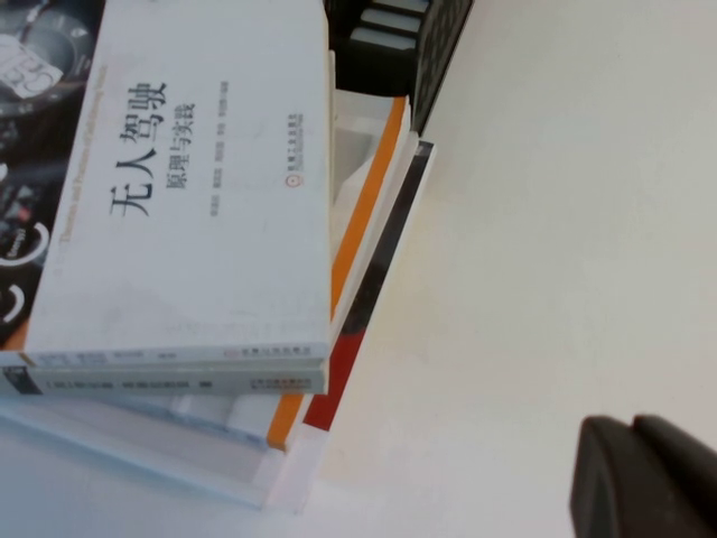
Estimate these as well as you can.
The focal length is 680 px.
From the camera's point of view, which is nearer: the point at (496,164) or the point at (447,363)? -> the point at (447,363)
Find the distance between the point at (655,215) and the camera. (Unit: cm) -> ~41.7cm
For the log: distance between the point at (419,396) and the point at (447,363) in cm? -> ~2.5cm
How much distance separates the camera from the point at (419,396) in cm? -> ~35.0cm
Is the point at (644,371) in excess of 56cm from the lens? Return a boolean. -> false
